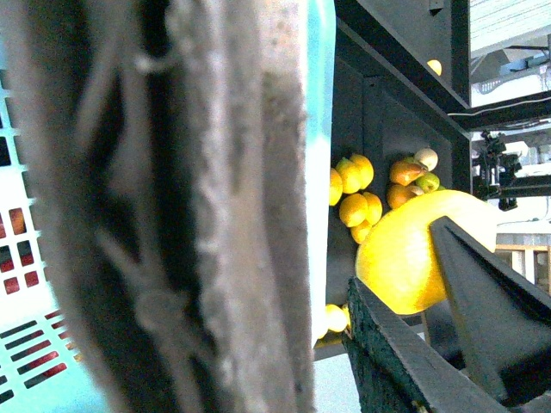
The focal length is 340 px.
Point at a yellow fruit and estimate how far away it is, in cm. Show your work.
Position in the image: (353, 211)
Edges: (353, 194), (353, 225)
Size in pixels = 225 - 194 = 31 px
Real size ~ 7.6 cm
Distance = focal length * real size / size in pixels = 340 * 7.6 / 31 = 83.4 cm
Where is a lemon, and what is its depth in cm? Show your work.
Position in the image: (362, 161)
Edges: (358, 154), (368, 184)
Size in pixels = sqrt((368 - 358)**2 + (184 - 154)**2) = 32 px
Real size ~ 7.8 cm
Distance = focal length * real size / size in pixels = 340 * 7.8 / 32 = 82.9 cm
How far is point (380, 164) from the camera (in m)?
0.93
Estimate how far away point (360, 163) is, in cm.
82.9
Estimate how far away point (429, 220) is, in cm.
17.1
